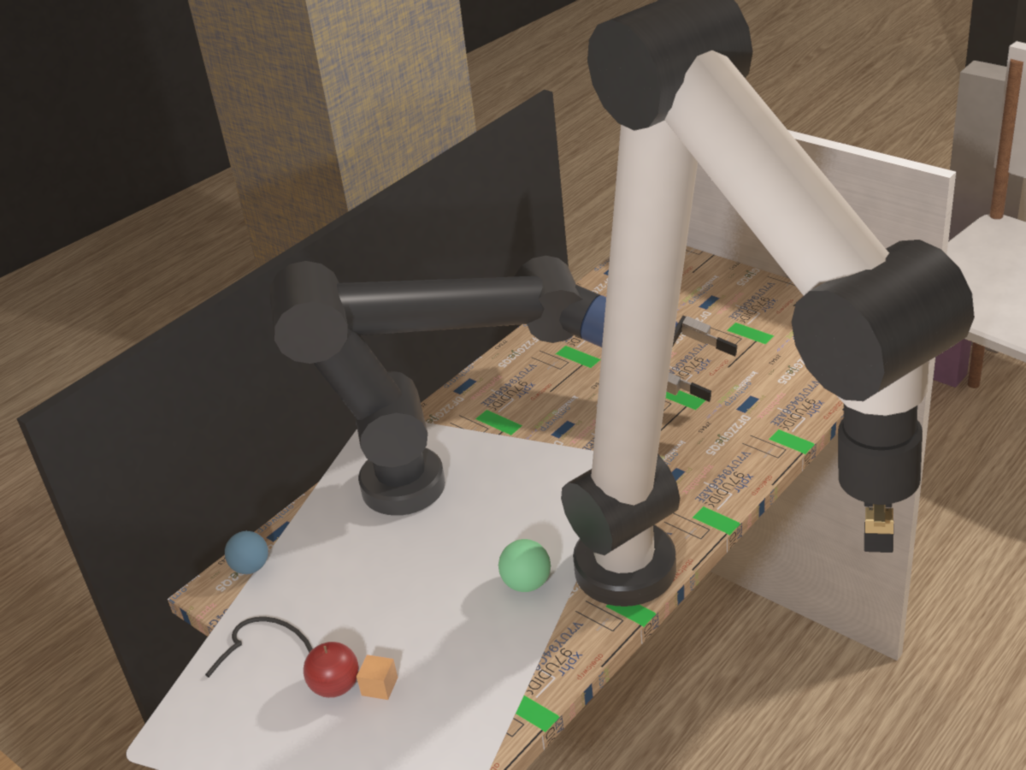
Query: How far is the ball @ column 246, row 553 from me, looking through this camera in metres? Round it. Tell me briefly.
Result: About 1.7 meters from the camera.
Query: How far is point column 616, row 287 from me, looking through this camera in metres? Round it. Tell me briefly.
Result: About 1.3 meters from the camera.
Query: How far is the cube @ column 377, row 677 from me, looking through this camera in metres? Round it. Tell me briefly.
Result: About 1.6 meters from the camera.
